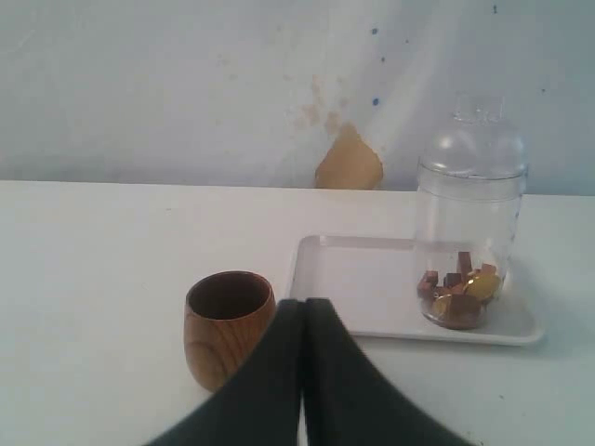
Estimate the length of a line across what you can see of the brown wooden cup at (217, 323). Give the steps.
True size: about 8.6 cm
Edges: (189, 367), (252, 273)
Apparent size = sqrt((252 - 189)^2 + (367 - 273)^2) = 113 px
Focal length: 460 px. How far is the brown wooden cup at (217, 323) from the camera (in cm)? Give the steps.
Distance from the camera = focal length * true size / apparent size = 460 * 8.6 / 113 = 35.0 cm
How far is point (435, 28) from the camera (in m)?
0.661
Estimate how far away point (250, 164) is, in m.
0.773
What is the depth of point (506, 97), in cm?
69.1
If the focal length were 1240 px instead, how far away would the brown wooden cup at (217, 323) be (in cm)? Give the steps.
Distance from the camera = focal length * true size / apparent size = 1240 * 8.6 / 113 = 94.4 cm
